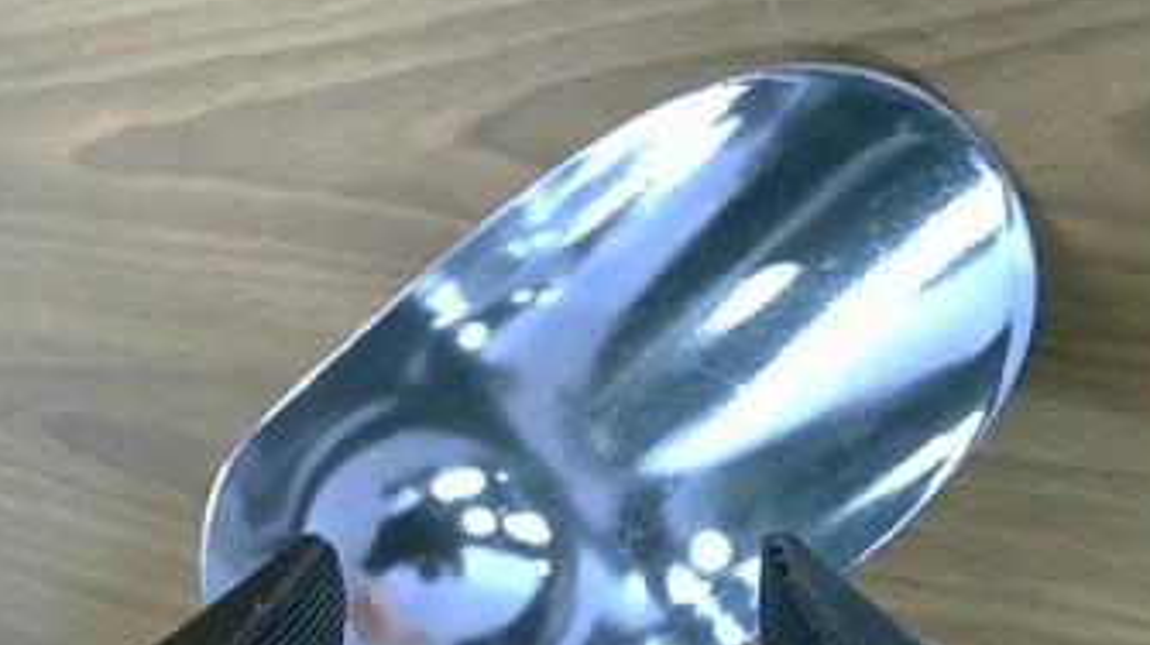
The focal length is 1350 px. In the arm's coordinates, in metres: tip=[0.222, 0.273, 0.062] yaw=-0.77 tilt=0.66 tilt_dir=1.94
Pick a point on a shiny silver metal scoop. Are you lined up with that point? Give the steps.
Shiny silver metal scoop: pixel (739, 331)
Spot straight below the gripper: (624, 493)
Gap right in the picture ≈ 0.007 m
Gap up in the picture ≈ 0.018 m
Picture right, in the arm's axes = (cos(yaw), sin(yaw)) = (cos(-0.77), sin(-0.77)) = (0.718, -0.696)
Picture up, in the arm's axes = (-sin(yaw), cos(yaw)) = (0.696, 0.718)
Move = gap right × picture right + gap up × picture up = 0.007 × (0.718, -0.696) + 0.018 × (0.696, 0.718) = (0.018, 0.008) m
New position = tip + move = (0.222, 0.273) + (0.018, 0.008) = (0.240, 0.281) m
Length of the move = √(0.018² + 0.008²) = 0.01970 m
Lined up (within 0.02 m)? 0.01970 < 0.02, so yes
